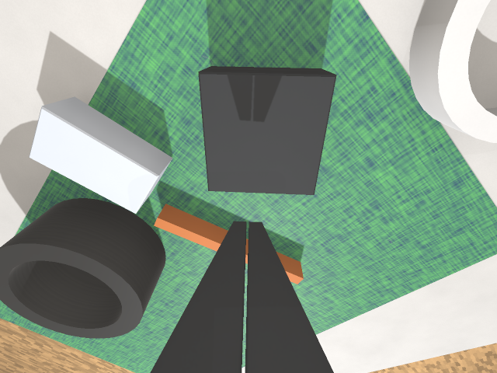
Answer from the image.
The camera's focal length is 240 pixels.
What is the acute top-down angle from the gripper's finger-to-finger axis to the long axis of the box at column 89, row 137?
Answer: about 35°
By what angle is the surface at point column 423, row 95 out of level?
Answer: about 90°
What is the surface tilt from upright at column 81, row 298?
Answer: about 0°
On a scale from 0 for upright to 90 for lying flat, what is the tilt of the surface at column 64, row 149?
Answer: about 90°
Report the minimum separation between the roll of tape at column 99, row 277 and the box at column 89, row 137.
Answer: about 27 millimeters
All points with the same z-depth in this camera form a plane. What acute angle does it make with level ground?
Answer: about 31°
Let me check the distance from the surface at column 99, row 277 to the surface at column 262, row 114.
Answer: about 144 millimeters
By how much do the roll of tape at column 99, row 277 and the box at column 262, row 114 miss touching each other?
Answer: about 79 millimeters
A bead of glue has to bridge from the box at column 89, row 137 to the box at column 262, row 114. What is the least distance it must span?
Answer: about 29 millimeters
